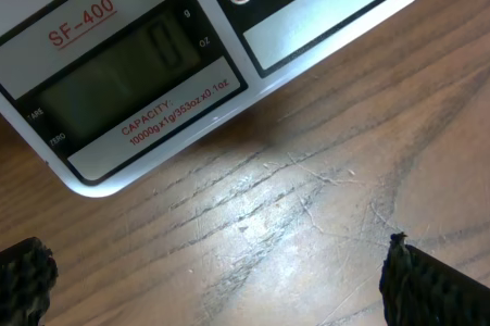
Find the left/right offset of the scale seen at <122, 41> relative to the tips of the gripper.
(a) left by 3.1cm
(b) right by 3.1cm
-> (a) left by 3.1cm
From the hand camera, give the scale seen at <122, 41>'s vertical offset from the gripper centerline.
(a) down by 5.1cm
(b) up by 5.1cm
-> (b) up by 5.1cm
What distance is the scale seen at <122, 41> from the camera at?
(a) 19.0cm
(b) 11.3cm
-> (b) 11.3cm
